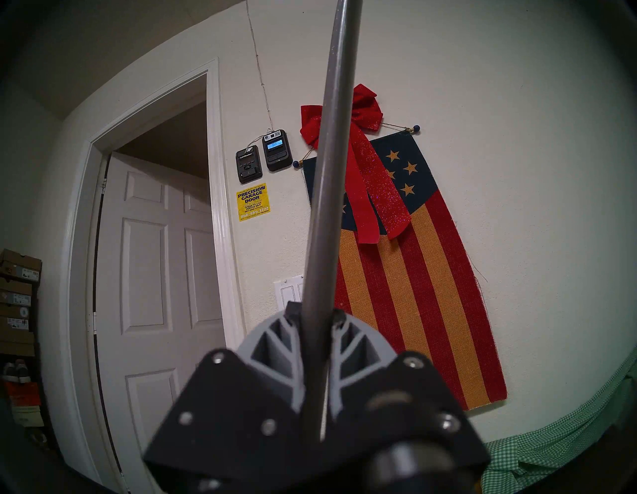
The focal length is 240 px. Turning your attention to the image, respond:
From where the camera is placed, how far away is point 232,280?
190 mm

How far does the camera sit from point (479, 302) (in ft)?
0.471

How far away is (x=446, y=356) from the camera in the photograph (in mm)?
140

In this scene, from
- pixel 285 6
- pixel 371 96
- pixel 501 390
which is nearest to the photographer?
pixel 501 390

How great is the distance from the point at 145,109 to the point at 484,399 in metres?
0.429

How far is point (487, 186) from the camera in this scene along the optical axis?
166mm

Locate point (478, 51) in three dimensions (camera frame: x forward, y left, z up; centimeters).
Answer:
(20.2, -16.7, 20.1)

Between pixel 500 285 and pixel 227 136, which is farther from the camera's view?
pixel 227 136

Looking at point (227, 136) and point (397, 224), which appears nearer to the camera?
point (397, 224)

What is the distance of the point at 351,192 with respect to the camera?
183mm

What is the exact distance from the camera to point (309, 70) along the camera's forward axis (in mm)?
234

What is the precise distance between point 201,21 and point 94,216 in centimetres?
38.1

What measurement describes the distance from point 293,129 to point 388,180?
10.2 cm

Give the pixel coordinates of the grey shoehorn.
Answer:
(327, 207)

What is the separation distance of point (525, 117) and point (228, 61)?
0.329m

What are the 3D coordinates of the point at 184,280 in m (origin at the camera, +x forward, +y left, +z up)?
(0.260, 0.149, -0.039)

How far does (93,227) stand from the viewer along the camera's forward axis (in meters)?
0.204

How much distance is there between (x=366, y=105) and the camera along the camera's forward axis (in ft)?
0.669
